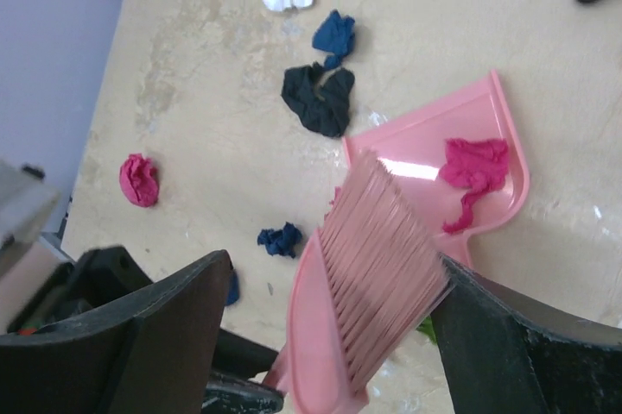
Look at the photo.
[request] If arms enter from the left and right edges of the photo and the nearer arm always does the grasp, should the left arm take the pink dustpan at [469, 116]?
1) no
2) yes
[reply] 1) no
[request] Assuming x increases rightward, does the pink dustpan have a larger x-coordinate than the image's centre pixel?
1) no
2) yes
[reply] 2) yes
